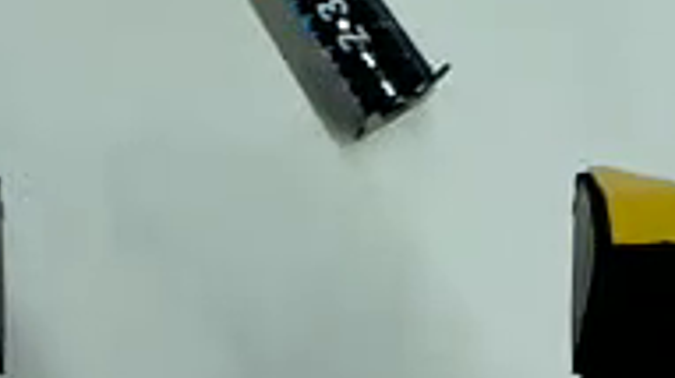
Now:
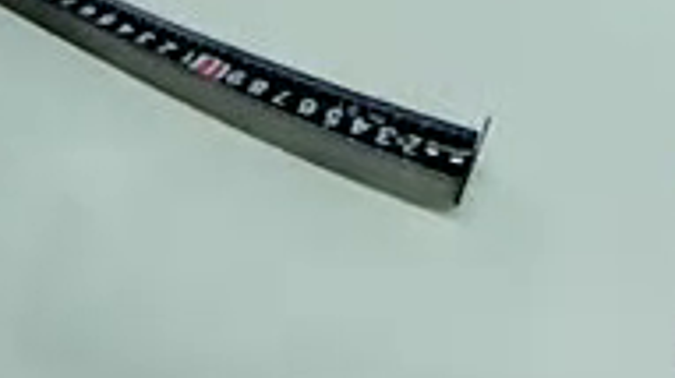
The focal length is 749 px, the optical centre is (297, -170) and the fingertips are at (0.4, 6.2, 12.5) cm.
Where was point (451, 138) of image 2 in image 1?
[400, 59]
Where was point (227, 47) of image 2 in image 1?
out of view
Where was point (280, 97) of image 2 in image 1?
out of view
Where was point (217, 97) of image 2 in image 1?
out of view
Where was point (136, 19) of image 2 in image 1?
out of view
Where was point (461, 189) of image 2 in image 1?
[370, 126]
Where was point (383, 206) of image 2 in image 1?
[293, 96]
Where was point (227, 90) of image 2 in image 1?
out of view
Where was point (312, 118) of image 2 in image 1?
out of view
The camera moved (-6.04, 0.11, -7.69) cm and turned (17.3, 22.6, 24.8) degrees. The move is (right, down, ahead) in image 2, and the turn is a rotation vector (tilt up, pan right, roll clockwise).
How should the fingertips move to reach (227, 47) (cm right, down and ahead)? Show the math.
Same point in image 1: out of view, so can't triangulate
Estimated depth ~ 27.4 cm
Right of the camera ~ -2.6 cm
Down from the camera ~ 8.2 cm
From the fingertips = (right, down, depth) - fingertips = (-2.6, 8.2, 27.4) - (0.4, 6.2, 12.5) = (-3.0, 2.0, 14.9) cm
Between the fingers? no
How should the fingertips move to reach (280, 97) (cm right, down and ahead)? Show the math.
Same point in image 1: out of view, so can't triangulate
Estimated depth ~ 25.4 cm
Right of the camera ~ -0.6 cm
Down from the camera ~ 9.5 cm
From the fingertips = (right, down, depth) - fingertips = (-0.6, 9.5, 25.4) - (0.4, 6.2, 12.5) = (-1.0, 3.3, 12.9) cm
Between the fingers? no
